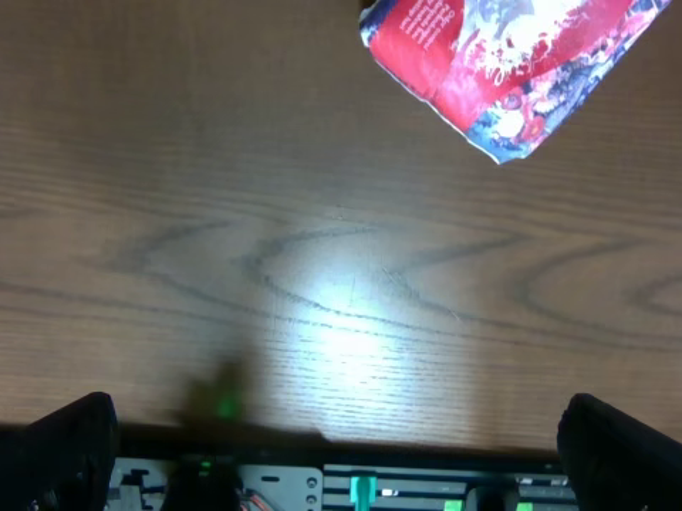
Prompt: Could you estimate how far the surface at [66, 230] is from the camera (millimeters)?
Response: ~344 mm

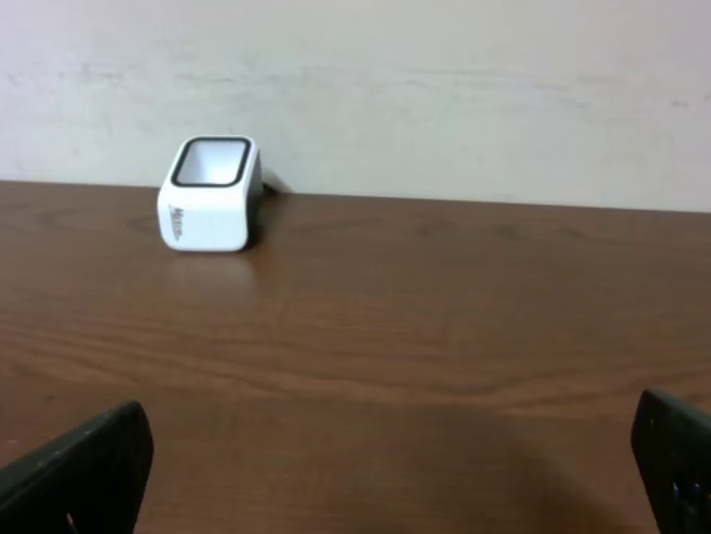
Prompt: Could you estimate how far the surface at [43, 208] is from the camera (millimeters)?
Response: ~598 mm

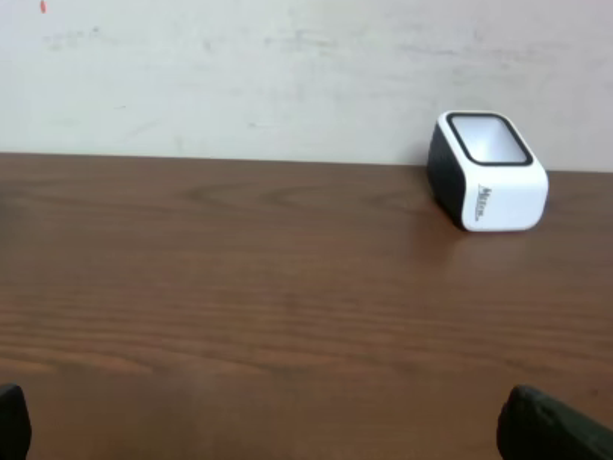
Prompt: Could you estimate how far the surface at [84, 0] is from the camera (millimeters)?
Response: ~502 mm

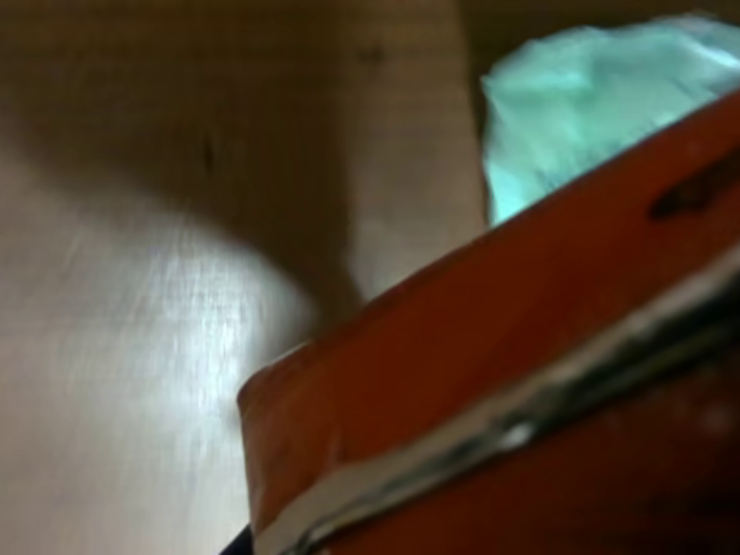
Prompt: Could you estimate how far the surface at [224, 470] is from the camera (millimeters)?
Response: ~138 mm

